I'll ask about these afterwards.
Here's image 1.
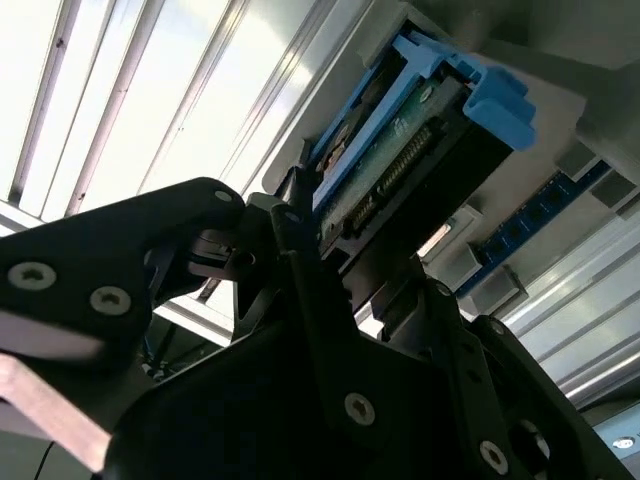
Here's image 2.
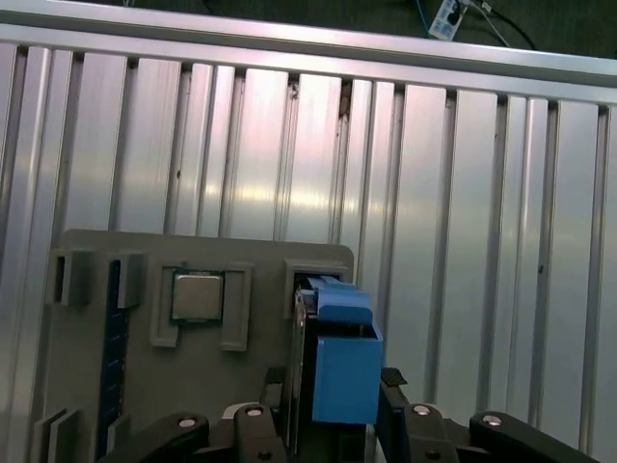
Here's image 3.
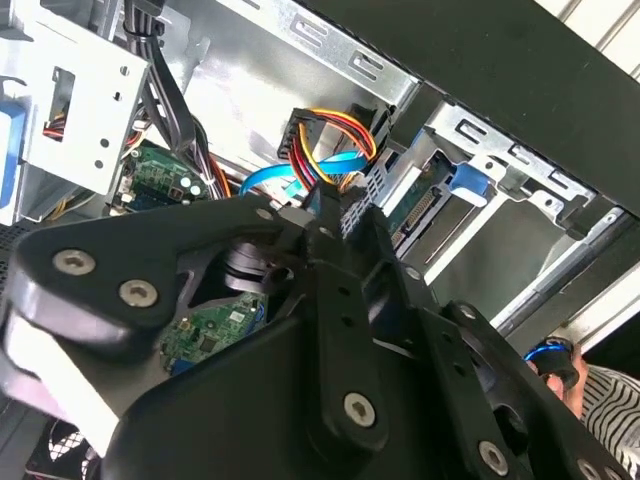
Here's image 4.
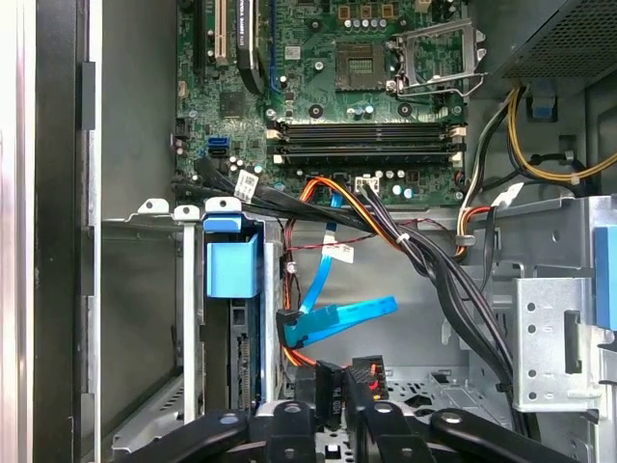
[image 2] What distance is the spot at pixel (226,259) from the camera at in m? Maybe 0.268 metres.
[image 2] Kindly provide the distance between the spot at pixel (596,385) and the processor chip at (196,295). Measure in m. I get 0.301 metres.
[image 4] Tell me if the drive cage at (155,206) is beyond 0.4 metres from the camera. No.
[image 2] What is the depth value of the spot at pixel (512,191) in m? Roughly 0.288 metres from the viewpoint.
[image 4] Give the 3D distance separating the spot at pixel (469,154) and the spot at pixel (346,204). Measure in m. About 0.122 metres apart.
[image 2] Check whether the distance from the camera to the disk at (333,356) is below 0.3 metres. Yes.
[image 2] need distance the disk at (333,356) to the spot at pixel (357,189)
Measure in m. It comes to 0.184 metres.
